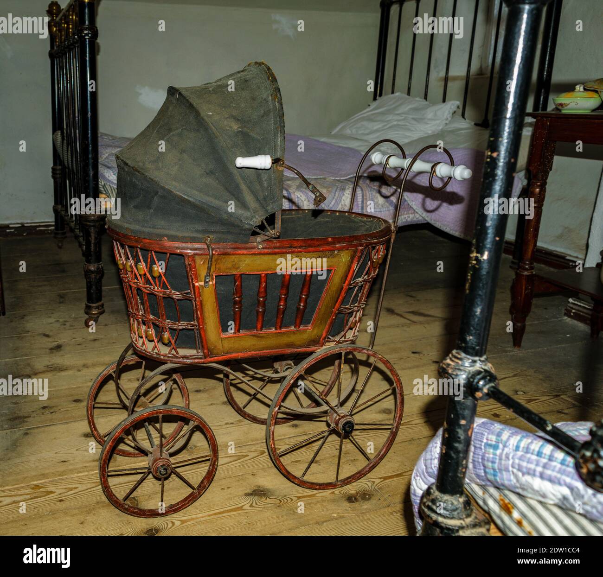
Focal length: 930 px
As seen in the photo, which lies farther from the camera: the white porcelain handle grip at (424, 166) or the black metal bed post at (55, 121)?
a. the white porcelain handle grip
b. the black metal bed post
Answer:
b
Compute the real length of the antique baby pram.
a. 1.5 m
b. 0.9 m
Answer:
b
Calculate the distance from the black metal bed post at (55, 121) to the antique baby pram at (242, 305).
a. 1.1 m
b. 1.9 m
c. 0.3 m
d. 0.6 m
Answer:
b
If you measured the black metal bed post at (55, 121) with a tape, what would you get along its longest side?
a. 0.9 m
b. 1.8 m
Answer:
a
